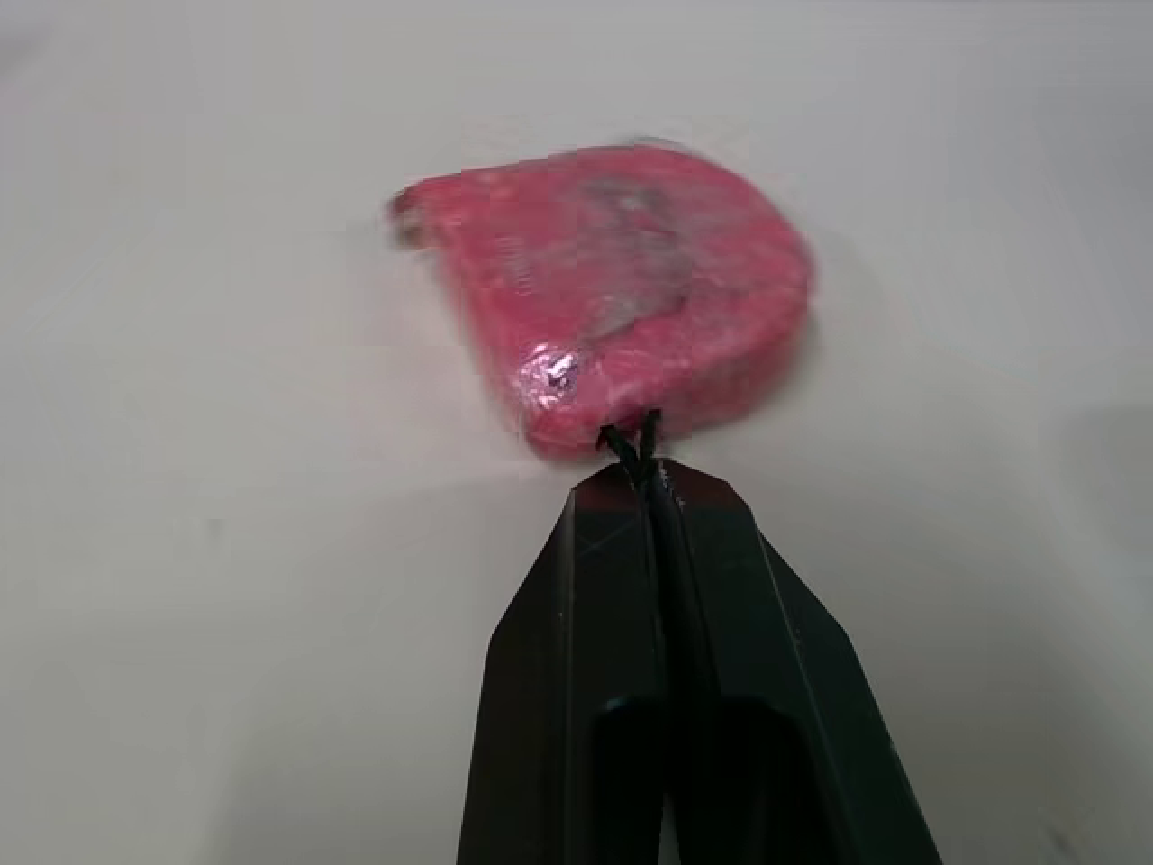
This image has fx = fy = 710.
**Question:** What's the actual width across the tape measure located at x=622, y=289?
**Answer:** To fit around the tape measure located at x=622, y=289, the fingers should spread 56 millimeters.

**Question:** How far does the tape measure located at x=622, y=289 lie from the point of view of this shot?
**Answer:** The distance from the camera to the tape measure located at x=622, y=289 is 104 millimeters.

